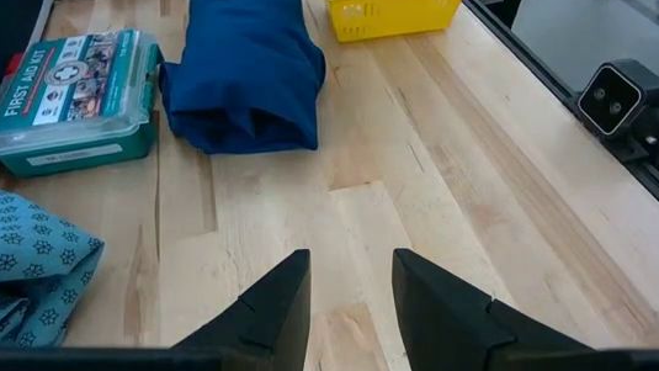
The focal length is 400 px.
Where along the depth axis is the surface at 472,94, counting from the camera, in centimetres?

Approximately 37.9 centimetres.

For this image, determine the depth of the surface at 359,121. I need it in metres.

Approximately 0.362 metres.

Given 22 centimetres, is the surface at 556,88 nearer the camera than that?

No.

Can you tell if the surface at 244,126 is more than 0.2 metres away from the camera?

Yes.

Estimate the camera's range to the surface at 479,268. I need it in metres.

Approximately 0.267 metres.

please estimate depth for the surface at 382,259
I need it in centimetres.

Approximately 27.4 centimetres.

